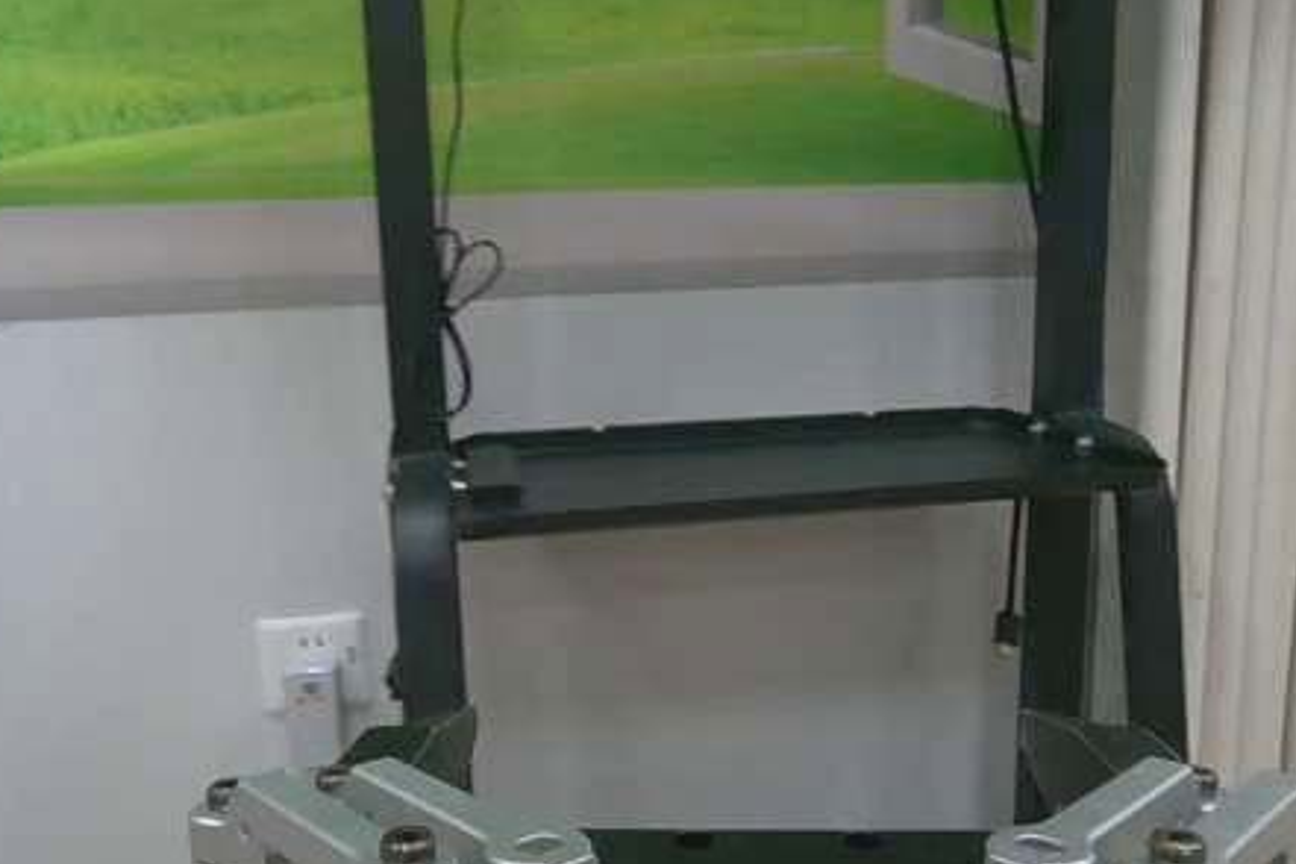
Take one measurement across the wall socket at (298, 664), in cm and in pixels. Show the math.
Actual span ≈ 8.6 cm
Edge pixels: (261, 668), (366, 659)
Span in the image = √((366 - 261)² + (668 - 659)²) = 105 px
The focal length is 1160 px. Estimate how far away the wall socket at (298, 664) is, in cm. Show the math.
Distance from the camera = focal length × actual span / span in the image = 1160 × 8.6 / 105 = 95.0 cm
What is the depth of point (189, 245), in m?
0.891
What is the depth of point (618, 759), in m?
1.071
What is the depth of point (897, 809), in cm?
115.2
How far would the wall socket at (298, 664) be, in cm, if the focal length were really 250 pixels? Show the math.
Distance from the camera = focal length × actual span / span in the image = 250 × 8.6 / 105 = 20.5 cm
